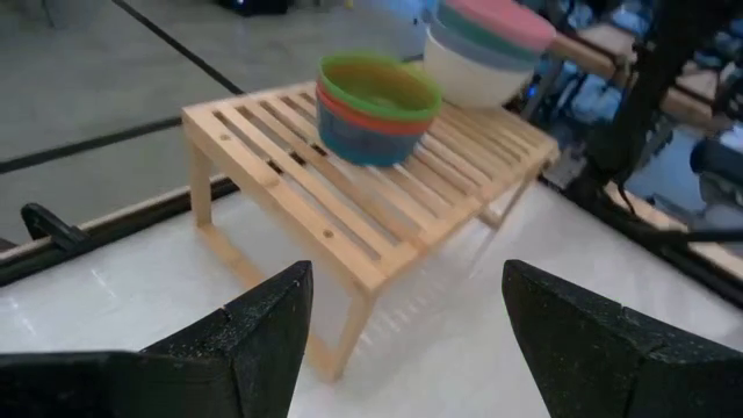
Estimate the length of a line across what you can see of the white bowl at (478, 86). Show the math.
True size ≈ 12.6 cm
Edges: (424, 61), (514, 94)
Apparent size = √((514 − 424)² + (94 − 61)²) = 96 px
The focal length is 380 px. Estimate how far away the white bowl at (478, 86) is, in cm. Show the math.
Distance from the camera = focal length × true size ÷ apparent size = 380 × 12.6 ÷ 96 = 49.9 cm
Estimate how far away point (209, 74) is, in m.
2.390
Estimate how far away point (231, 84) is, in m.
2.397
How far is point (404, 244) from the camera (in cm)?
30.6
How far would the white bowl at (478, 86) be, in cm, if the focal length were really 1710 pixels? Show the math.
Distance from the camera = focal length × true size ÷ apparent size = 1710 × 12.6 ÷ 96 = 224.4 cm
